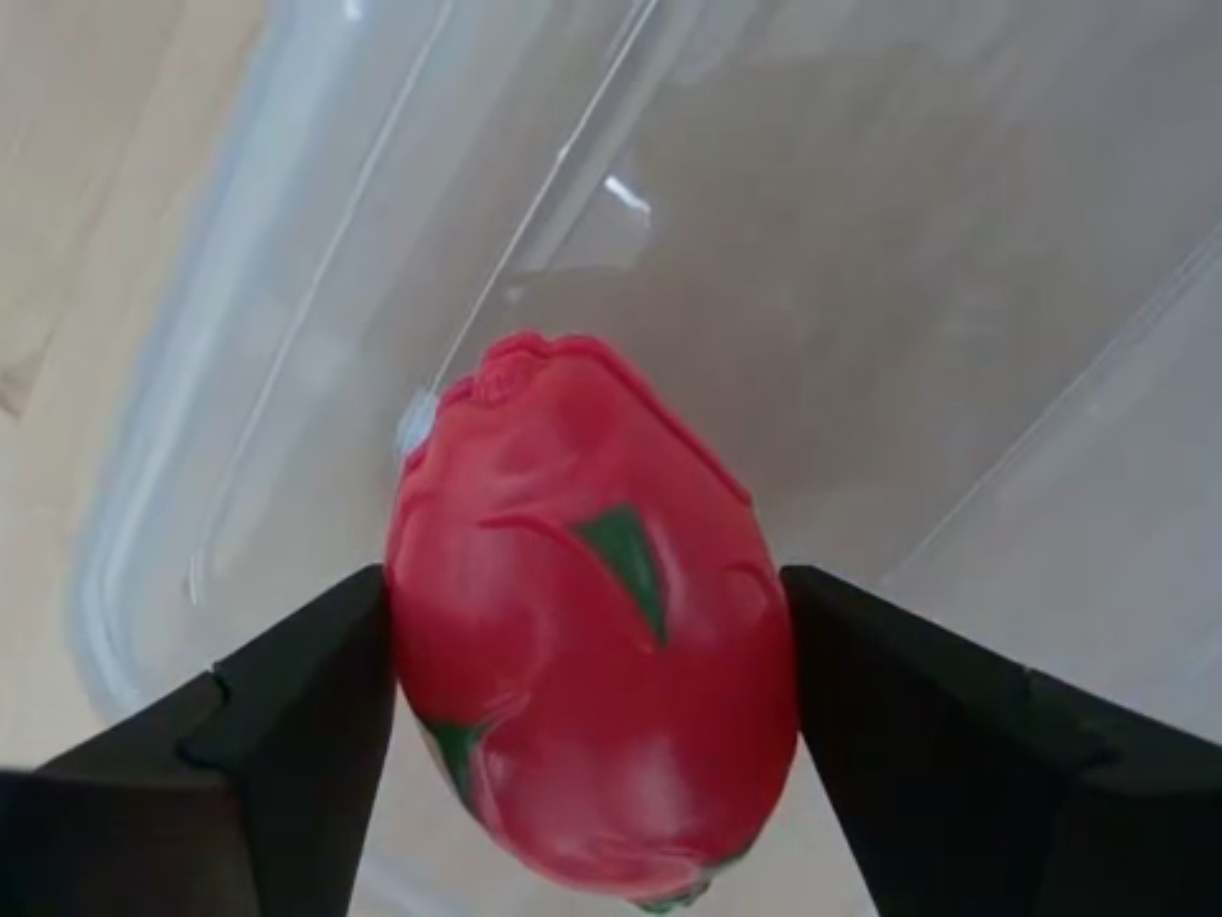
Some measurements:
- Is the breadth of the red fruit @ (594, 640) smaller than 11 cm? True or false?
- true
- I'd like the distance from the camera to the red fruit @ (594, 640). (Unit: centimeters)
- 8.5 cm
